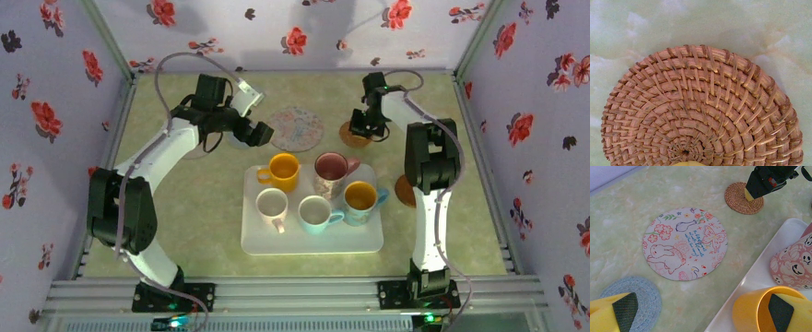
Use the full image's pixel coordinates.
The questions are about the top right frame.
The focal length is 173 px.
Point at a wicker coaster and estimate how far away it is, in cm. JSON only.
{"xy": [697, 120], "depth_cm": 8.7}
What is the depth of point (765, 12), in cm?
7.0
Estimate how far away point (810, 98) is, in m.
0.075
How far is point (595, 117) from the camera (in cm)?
10.8
